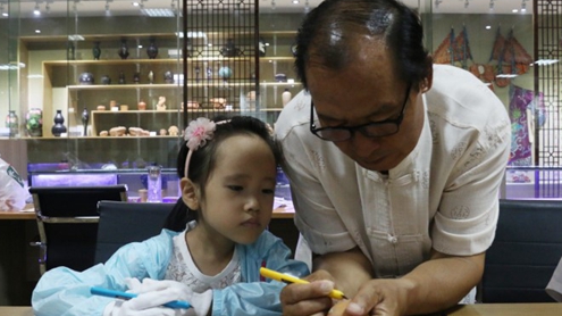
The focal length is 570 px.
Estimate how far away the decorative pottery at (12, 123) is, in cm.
709.4
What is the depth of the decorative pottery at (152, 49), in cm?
702.3
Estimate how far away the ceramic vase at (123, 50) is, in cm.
710.5
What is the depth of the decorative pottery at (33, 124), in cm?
702.3
